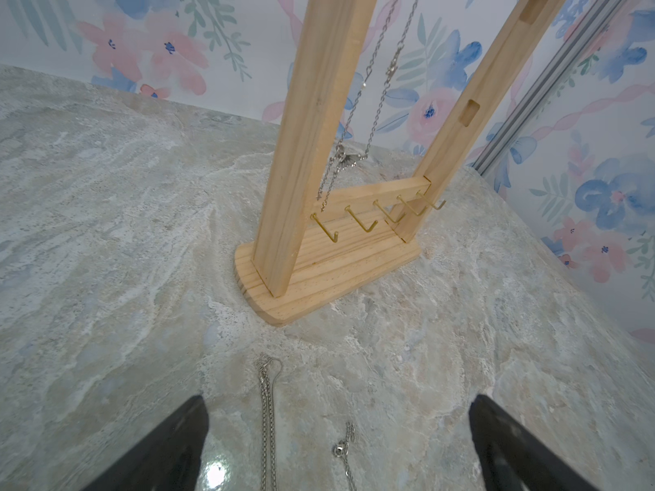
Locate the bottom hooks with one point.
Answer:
[364,223]

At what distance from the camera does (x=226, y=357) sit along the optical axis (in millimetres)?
217

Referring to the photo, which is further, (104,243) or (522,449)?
(104,243)

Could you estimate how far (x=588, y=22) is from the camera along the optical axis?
0.53 m

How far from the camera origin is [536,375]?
0.32m

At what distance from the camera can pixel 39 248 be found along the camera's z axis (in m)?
0.22

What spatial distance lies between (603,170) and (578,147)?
6.9 centimetres

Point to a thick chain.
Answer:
(267,418)

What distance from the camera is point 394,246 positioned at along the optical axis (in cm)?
36.2

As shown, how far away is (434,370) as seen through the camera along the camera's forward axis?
10.72 inches

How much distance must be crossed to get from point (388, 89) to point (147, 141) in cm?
42.1

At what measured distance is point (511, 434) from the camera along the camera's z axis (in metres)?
0.07

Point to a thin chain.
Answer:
(343,444)

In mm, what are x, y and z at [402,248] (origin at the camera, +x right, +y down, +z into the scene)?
(101, 4, 365)

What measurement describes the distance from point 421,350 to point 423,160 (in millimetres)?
206

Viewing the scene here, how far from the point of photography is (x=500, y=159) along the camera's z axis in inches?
28.10

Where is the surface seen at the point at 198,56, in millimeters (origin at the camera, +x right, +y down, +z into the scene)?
(-188, -258, 415)

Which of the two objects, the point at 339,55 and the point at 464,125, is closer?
the point at 339,55

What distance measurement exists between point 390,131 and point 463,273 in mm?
350

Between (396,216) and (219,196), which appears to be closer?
(219,196)
